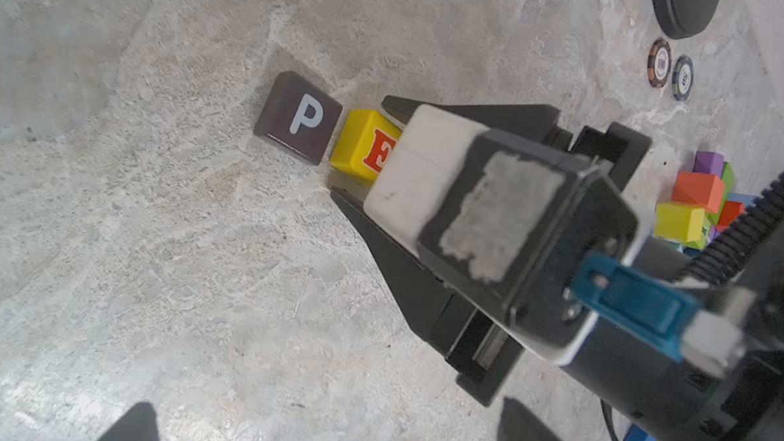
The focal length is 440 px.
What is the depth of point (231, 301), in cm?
19.6
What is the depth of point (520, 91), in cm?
29.0
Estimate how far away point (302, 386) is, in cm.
22.2
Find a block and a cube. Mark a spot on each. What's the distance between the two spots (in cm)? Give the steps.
Block: at (299, 116), depth ≈ 18.9 cm
Cube: at (369, 135), depth ≈ 20.6 cm
Gap across the image ≈ 3.2 cm
Depth gap = 20.6 − 18.9 = 1.7 cm
Straight-line distance = √(gap across the image² + depth gap²) = √(3.2² + 1.7²) = 3.6 cm
